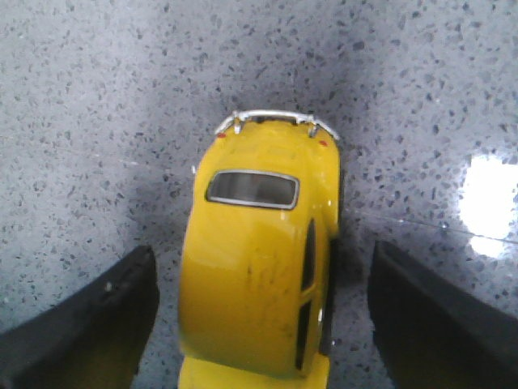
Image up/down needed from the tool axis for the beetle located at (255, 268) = Up.
